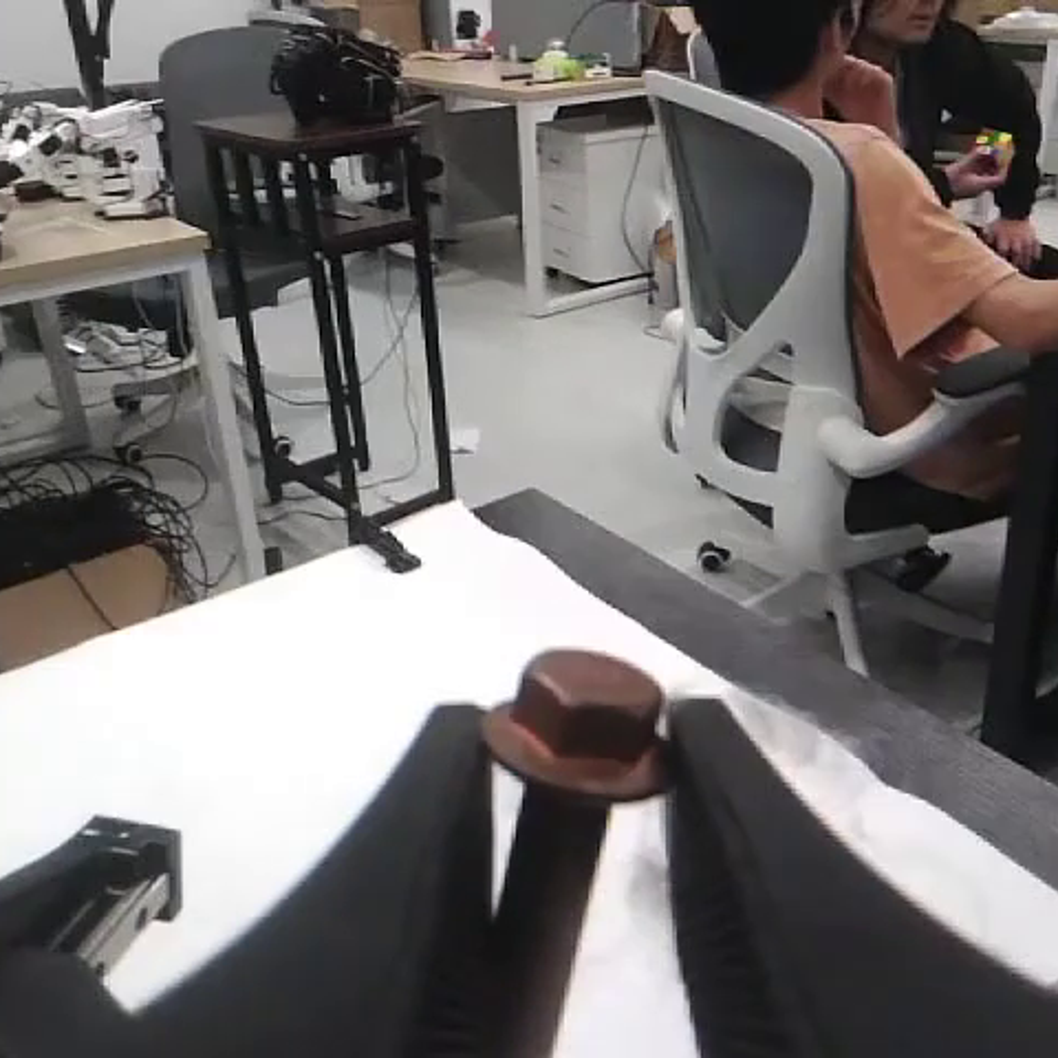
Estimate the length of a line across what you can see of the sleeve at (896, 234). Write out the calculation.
Actual size ≈ 19.8 cm
Edge pixels: (855, 182), (960, 316)
Size in pixels = √((960 − 855)² + (316 − 182)²) = 170 px
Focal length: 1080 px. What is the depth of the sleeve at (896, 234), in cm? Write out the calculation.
Distance from the camera = focal length × actual size / size in pixels = 1080 × 19.8 / 170 = 125.8 cm
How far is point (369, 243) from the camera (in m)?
2.18
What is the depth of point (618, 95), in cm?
351.5
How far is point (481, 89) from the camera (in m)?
3.41
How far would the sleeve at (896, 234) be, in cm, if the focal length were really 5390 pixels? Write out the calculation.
Distance from the camera = focal length × actual size / size in pixels = 5390 × 19.8 / 170 = 627.8 cm
